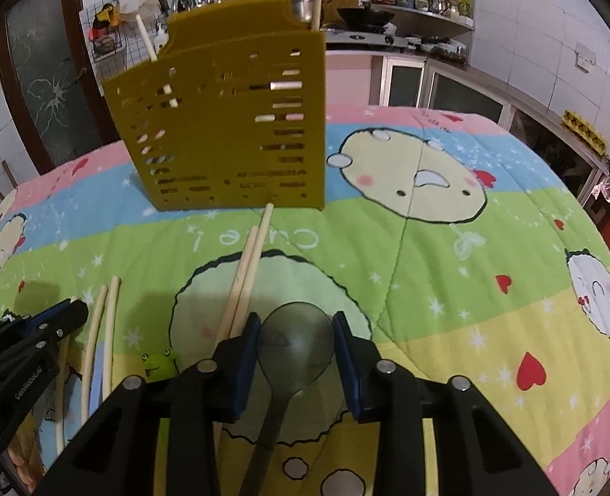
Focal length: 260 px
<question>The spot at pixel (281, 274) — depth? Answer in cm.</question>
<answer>15.4 cm</answer>
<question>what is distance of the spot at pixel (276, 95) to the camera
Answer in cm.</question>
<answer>13.0 cm</answer>
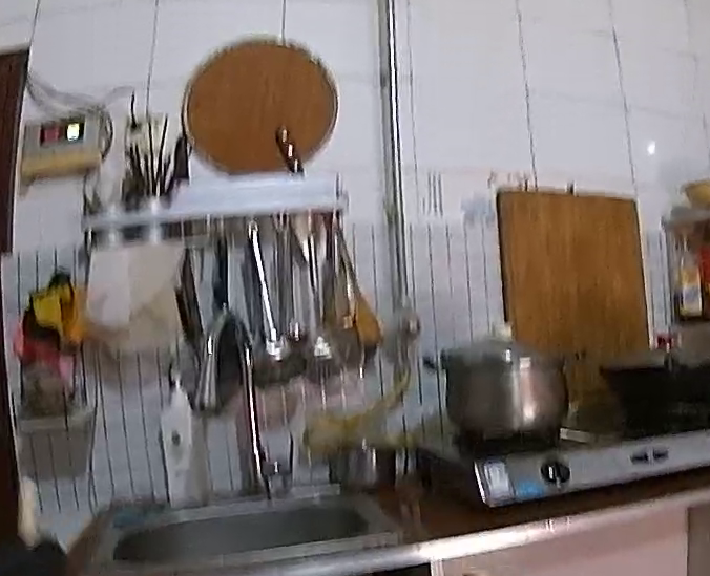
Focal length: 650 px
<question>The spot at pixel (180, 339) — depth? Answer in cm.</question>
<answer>139.0 cm</answer>
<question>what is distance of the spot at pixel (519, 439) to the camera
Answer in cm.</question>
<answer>116.9 cm</answer>
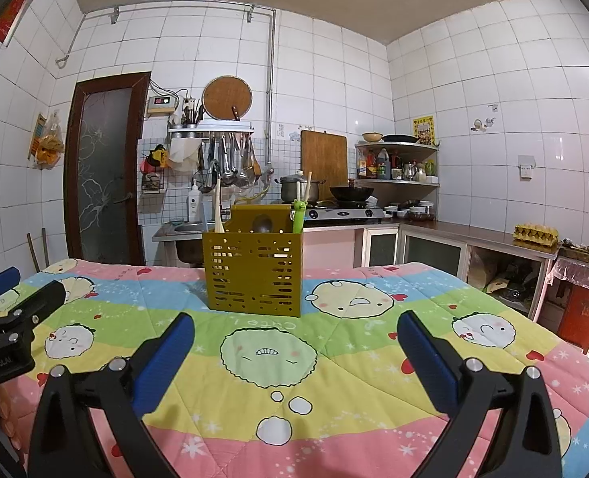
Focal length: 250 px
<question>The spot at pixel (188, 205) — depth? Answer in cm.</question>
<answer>154.9 cm</answer>
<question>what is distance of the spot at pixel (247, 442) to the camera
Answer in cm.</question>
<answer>14.2 cm</answer>
